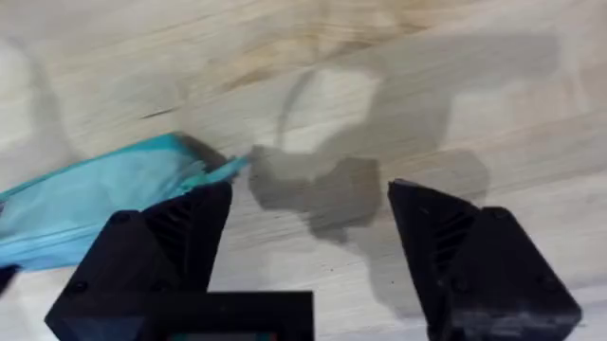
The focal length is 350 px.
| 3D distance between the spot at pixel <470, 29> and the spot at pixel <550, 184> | 13 cm |
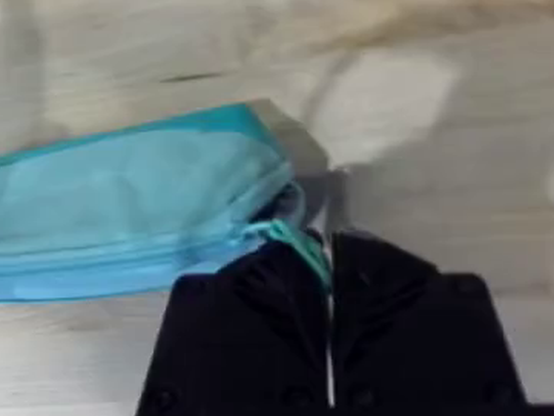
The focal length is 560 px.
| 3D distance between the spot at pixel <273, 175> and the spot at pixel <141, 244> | 6 cm |
